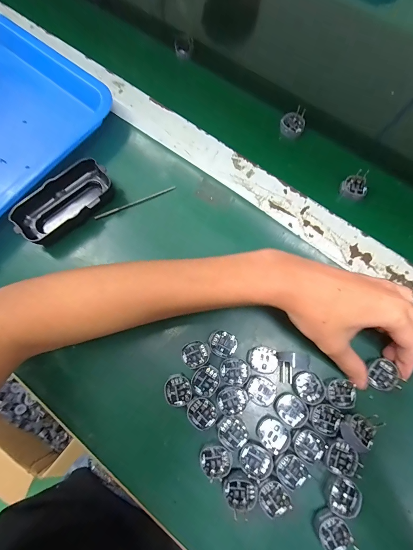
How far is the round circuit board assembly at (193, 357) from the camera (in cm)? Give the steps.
Opposite edges: (194, 341), (194, 369)
Real span ~ 2.8 cm
Span in pixels = 369 - 341 = 28 px
Focal length ~ 290 px
Depth = focal length * real span / span in pixels = 290 * 2.8 / 28 = 29.0 cm
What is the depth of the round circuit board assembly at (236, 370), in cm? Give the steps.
Opposite edges: (219, 372), (250, 372)
Real span ~ 2.9 cm
Span in pixels = 250 - 219 = 31 px
Depth = focal length * real span / span in pixels = 290 * 2.9 / 31 = 27.1 cm
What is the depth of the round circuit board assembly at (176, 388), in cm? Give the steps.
Opposite edges: (178, 373), (178, 407)
Real span ~ 3.1 cm
Span in pixels = 407 - 373 = 34 px
Depth = focal length * real span / span in pixels = 290 * 3.1 / 34 = 26.4 cm
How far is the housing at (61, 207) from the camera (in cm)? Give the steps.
Opposite edges: (17, 233), (105, 171)
Real span ~ 12.1 cm
Span in pixels = sqrt((105 - 17)**2 + (233 - 171)**2) = 108 px
Depth = focal length * real span / span in pixels = 290 * 12.1 / 108 = 32.5 cm
